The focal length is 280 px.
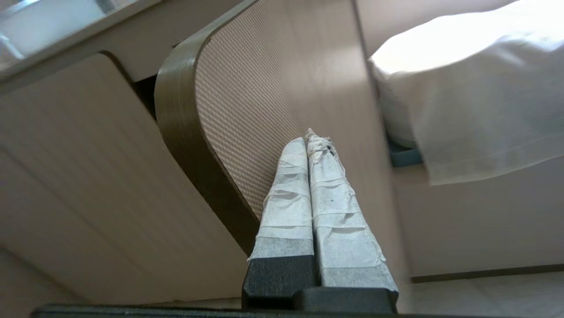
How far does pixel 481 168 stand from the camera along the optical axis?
56.9cm

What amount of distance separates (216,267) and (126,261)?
12.15 inches

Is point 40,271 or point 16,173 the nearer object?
point 16,173

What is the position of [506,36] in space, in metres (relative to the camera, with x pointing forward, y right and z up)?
(0.516, 0.411, 0.225)

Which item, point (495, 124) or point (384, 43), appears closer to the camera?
point (495, 124)

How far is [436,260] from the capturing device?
76.8 cm

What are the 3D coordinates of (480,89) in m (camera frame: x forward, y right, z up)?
(0.531, 0.374, 0.132)

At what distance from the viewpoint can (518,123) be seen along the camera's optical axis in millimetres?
543

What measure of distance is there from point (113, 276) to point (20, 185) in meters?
0.458

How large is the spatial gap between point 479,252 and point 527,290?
0.161 meters

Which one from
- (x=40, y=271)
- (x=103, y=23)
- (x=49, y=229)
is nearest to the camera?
(x=103, y=23)

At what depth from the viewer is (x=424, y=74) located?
54.3cm

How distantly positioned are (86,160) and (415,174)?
2.468 ft

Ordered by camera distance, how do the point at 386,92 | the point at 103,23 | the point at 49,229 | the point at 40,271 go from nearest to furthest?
the point at 103,23 < the point at 386,92 < the point at 49,229 < the point at 40,271

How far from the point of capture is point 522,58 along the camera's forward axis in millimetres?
502

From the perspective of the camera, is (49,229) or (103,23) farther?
(49,229)

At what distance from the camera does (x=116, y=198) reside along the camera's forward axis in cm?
72.6

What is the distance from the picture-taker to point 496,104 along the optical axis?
536mm

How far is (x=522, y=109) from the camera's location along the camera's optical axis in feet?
1.749

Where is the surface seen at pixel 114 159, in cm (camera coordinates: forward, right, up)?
(64.4, -38.2, 0.0)

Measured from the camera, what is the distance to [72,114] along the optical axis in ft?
1.899

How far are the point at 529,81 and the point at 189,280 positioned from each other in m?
1.045

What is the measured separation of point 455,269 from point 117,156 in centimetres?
91.9
